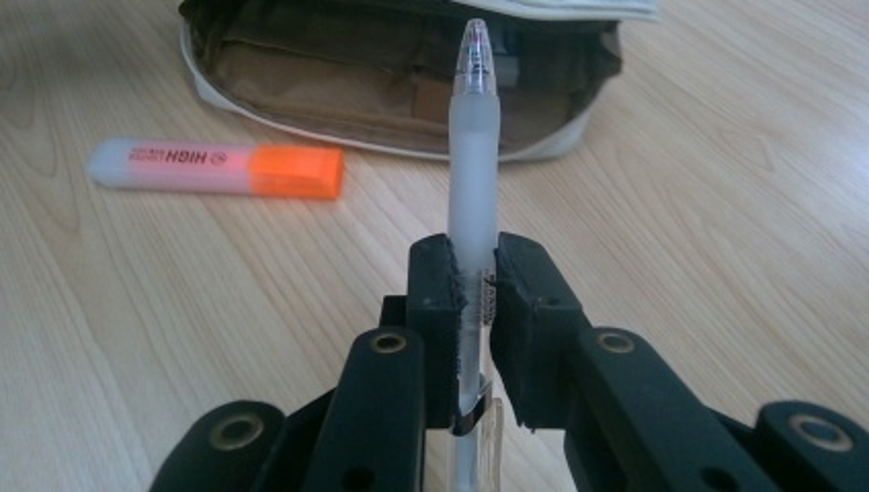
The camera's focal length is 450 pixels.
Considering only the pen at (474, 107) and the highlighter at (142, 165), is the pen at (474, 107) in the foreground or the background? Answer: The foreground
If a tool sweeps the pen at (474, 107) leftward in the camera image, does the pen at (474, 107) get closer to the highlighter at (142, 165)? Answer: Yes
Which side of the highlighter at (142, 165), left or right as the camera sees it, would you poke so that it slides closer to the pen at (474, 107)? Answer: Left
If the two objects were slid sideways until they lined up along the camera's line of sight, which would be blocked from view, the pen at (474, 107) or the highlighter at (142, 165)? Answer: The highlighter
